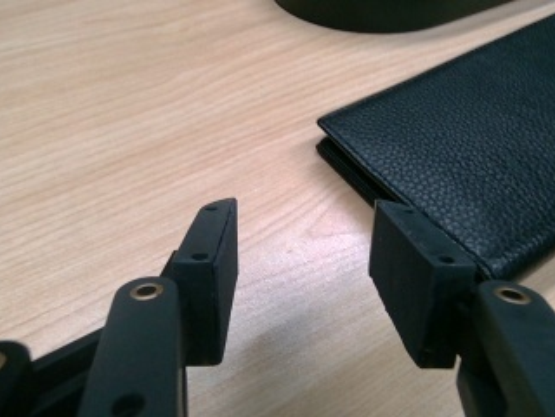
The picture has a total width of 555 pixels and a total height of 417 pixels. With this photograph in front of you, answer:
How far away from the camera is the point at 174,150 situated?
0.576ft

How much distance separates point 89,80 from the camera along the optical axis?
210mm

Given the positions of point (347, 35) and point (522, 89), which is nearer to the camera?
point (522, 89)

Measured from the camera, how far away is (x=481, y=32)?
23.7cm

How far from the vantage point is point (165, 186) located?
162 mm

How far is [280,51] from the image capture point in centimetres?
22.6

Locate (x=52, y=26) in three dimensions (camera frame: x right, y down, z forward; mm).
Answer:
(-151, -122, 248)

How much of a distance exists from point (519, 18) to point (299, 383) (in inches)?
10.54

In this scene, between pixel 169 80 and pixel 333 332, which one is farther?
pixel 169 80

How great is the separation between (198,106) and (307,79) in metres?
0.062

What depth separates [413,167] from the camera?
0.487 feet

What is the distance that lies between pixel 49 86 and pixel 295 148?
146mm

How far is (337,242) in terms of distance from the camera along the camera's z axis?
14.4cm

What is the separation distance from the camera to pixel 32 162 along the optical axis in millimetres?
172

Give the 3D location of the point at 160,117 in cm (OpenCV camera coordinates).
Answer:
(-6.0, -4.6, 19.0)

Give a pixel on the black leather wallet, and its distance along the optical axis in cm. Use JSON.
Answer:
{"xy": [498, 141], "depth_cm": 15.6}

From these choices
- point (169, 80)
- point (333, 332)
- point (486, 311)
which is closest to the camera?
point (486, 311)

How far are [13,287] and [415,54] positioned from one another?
0.231m
